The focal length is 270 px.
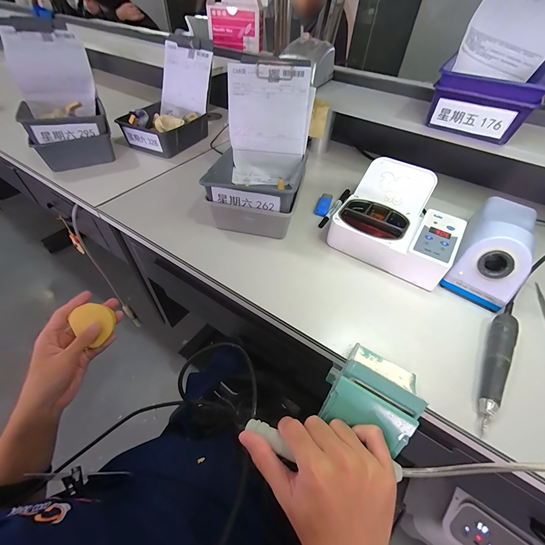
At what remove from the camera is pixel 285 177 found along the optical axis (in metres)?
0.55

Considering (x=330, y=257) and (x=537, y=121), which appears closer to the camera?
(x=330, y=257)

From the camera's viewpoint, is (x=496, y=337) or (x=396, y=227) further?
(x=396, y=227)

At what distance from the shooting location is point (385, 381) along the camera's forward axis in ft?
0.82

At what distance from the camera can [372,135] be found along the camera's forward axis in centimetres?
71.2

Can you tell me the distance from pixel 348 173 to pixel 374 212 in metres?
0.20

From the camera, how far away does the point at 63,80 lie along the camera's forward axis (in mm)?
601

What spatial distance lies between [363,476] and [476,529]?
2.479 feet

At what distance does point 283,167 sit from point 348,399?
438 millimetres

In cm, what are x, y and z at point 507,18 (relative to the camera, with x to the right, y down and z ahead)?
(41.1, -44.4, 46.7)

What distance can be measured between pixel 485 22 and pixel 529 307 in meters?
0.51

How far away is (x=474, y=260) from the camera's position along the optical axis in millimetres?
383

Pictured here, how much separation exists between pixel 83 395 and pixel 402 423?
1286 mm

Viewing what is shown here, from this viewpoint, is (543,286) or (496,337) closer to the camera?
(496,337)

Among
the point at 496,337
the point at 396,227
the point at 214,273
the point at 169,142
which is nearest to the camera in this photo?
the point at 496,337

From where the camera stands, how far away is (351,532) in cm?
20.1

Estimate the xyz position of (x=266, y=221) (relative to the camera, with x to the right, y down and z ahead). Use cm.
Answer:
(-0.9, -8.6, 44.6)

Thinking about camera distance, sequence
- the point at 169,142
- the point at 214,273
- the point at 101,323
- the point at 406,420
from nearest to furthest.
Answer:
the point at 406,420 → the point at 101,323 → the point at 214,273 → the point at 169,142

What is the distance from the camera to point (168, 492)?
288 millimetres

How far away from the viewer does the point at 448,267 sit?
37.7 cm

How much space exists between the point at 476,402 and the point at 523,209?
14.02 inches

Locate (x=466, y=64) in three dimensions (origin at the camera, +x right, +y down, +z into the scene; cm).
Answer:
(37.4, -40.0, 51.4)

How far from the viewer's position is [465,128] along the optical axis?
0.46 metres
